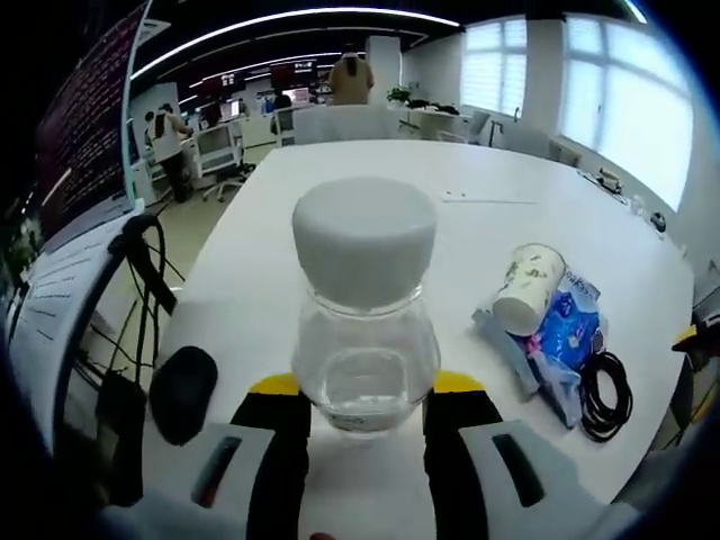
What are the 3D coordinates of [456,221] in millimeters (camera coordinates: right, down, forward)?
(151, -80, 378)

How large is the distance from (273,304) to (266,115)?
509.4cm

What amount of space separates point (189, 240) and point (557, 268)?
2315mm

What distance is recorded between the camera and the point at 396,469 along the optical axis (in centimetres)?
12.6

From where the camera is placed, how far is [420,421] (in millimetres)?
155

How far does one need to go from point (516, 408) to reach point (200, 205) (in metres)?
3.014

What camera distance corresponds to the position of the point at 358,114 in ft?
2.896

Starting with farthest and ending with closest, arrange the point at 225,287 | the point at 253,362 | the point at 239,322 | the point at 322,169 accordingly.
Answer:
the point at 322,169 → the point at 225,287 → the point at 239,322 → the point at 253,362

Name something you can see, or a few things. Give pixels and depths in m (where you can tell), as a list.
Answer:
- paper cup [527,289]: 0.173 m
- coiled black cable [609,394]
- clear plastic jar [365,360]
- white table [270,214]: 0.399 m
- black mouse [181,392]: 0.136 m
- monitor [86,124]

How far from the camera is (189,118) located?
2118 mm

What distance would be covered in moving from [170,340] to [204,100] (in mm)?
3662

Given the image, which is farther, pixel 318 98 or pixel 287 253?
pixel 318 98

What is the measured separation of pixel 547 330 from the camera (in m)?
0.186

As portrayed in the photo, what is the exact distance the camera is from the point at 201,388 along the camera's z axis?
15.0 cm

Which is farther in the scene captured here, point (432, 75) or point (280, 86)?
point (432, 75)

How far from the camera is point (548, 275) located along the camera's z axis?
0.175 m

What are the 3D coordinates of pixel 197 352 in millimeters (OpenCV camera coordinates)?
(-160, 79, 172)

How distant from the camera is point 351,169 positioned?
57.5 cm
